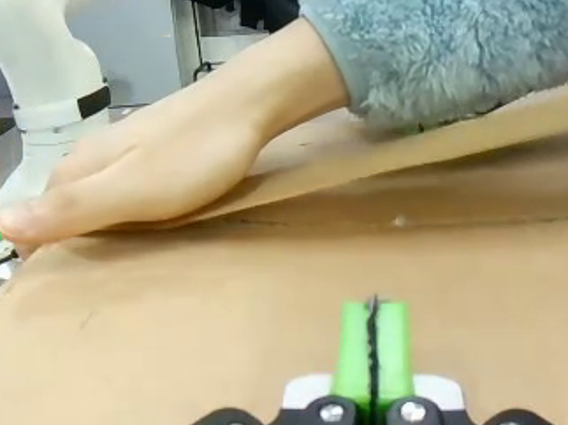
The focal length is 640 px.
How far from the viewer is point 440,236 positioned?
0.729 feet

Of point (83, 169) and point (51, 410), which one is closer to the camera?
point (51, 410)

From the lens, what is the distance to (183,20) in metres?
4.017

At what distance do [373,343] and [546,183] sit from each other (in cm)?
15.0

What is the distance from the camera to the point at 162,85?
407.5 cm

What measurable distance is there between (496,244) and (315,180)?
0.245ft

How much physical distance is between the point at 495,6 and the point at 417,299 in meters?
0.120

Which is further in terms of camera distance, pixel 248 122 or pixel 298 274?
pixel 248 122

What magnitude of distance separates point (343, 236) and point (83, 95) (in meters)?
0.532

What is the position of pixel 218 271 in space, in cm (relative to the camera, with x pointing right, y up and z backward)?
(-2.3, -2.1, -21.6)

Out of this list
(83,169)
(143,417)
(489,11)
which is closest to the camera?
(143,417)

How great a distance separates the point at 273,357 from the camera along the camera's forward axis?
172 mm

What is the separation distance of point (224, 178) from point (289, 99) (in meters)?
0.040

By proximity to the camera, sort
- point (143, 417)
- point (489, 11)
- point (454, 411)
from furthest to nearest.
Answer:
point (489, 11), point (143, 417), point (454, 411)

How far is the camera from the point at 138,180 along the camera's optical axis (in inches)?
9.04

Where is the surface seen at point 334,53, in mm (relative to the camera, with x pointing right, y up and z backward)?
(19, 62, -237)

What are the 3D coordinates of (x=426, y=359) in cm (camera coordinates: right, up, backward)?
(3.8, -4.0, -16.3)

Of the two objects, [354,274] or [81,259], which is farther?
[81,259]

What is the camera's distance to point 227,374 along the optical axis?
0.167 meters

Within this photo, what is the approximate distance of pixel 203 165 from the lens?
0.232 meters

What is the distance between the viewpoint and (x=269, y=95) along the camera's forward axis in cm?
23.9

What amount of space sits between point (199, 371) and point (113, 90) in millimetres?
4246

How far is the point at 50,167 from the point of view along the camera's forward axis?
691mm
